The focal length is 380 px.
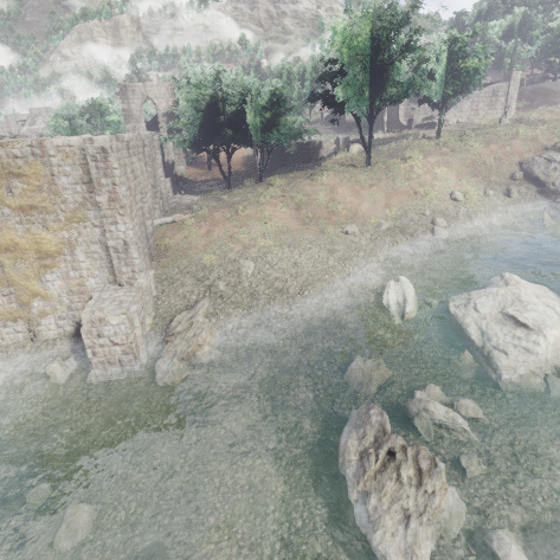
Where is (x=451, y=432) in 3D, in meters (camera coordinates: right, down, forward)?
(5.83, 5.19, 12.97)

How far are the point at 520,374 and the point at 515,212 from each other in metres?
20.0

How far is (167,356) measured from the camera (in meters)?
17.1

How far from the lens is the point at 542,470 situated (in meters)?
11.3

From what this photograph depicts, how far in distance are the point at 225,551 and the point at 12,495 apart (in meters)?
8.05

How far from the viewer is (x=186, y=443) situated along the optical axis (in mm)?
13799

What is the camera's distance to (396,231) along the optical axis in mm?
27609

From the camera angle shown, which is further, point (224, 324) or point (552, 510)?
point (224, 324)

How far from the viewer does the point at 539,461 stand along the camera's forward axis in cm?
1172

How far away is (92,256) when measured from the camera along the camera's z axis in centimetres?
1872

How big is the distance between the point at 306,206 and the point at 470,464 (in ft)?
69.3

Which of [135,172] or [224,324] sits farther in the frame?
[135,172]

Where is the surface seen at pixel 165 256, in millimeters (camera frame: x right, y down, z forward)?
(-7277, -1513, 23919)

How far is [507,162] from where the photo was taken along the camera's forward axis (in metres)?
34.0

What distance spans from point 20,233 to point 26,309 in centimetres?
386

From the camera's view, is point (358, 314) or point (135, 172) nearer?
point (358, 314)

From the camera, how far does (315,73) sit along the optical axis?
7837 centimetres

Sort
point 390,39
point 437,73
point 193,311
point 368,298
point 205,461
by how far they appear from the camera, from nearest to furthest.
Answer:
point 205,461 < point 193,311 < point 368,298 < point 390,39 < point 437,73

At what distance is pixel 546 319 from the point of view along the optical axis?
1599 cm

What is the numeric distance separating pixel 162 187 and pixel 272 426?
24627mm

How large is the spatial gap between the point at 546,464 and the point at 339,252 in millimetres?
15849

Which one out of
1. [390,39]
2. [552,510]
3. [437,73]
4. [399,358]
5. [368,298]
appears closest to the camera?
[552,510]

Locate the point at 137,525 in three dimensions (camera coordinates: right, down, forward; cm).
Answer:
(-426, 733, 1138)
